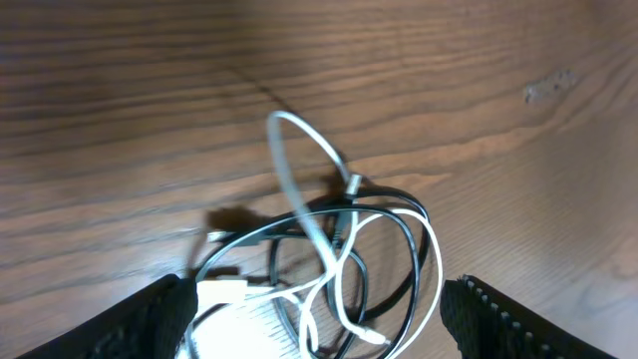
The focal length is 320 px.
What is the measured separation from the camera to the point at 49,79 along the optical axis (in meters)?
0.13

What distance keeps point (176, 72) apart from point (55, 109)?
0.05 meters

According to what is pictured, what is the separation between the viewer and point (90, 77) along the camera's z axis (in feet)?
0.46

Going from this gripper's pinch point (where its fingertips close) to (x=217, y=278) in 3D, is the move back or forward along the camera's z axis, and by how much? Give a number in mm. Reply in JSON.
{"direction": "forward", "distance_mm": 74}

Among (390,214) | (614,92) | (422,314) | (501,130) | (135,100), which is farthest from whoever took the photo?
(614,92)

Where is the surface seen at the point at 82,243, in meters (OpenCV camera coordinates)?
(-0.108, 0.029, 0.144)

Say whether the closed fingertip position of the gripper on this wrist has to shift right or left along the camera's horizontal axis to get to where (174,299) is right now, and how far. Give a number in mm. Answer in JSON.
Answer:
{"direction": "left", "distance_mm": 40}

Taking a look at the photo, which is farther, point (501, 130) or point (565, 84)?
point (565, 84)

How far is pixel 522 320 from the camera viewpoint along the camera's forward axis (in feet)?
0.22

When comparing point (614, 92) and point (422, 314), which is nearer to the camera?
point (422, 314)

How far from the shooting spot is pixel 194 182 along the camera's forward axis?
16.4cm

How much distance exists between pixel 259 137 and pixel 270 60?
4.2cm

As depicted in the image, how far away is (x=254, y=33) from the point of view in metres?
0.17

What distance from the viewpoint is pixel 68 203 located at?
14.1 cm

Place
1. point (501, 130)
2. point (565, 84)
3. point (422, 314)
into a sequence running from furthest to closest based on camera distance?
1. point (565, 84)
2. point (501, 130)
3. point (422, 314)

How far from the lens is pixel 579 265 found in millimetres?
351

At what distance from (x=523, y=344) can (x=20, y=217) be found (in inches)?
7.13

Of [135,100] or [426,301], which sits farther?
[426,301]

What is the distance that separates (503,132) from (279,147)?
199mm

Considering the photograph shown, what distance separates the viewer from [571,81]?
0.31 meters

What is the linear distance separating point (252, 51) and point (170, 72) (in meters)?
0.04

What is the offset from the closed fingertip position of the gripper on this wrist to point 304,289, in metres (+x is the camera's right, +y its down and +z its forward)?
(-0.010, 0.033, 0.103)

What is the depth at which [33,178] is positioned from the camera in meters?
0.13

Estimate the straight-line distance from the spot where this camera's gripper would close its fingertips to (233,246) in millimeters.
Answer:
81

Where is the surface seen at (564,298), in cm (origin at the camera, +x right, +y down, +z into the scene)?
(26.0, 12.7, 34.3)

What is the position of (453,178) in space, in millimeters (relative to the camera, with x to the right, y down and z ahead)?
(101, -2, 248)

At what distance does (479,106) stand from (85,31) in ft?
0.84
